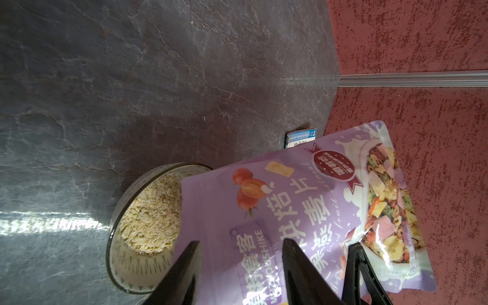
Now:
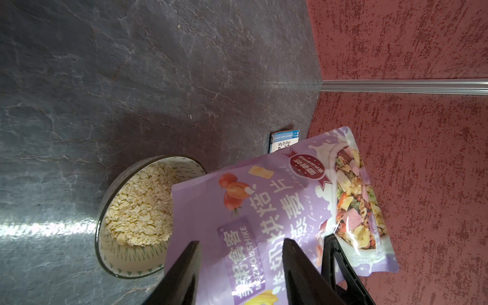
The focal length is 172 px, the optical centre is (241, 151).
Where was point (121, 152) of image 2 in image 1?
[134, 157]
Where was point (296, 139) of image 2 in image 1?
[312, 138]
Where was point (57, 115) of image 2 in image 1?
[67, 122]
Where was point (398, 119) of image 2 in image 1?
[427, 116]
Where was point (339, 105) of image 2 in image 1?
[359, 101]
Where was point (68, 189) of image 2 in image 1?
[80, 198]
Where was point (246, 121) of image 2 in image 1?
[261, 121]
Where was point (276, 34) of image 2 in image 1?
[293, 27]
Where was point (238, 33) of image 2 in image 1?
[253, 27]
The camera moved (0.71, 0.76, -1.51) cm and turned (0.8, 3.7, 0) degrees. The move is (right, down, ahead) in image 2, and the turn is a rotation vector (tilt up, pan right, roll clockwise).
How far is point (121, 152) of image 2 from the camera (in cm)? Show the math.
Match in image 1: (134, 157)
Lens distortion: small
Without the rotation = (134, 157) rotated by (-0.8, -3.7, 0) degrees = (118, 160)
Parallax in y = 160 - 152 = 8 px, too small to triangulate
Depth by eye ≈ 18.4 cm
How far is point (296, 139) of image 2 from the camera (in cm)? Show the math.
Match in image 1: (312, 138)
Lens distortion: small
Without the rotation = (312, 138) rotated by (-0.8, -3.7, 0) degrees = (299, 141)
Parallax in x = 299 - 296 = 3 px, too small to triangulate
Depth by eye ≈ 54.9 cm
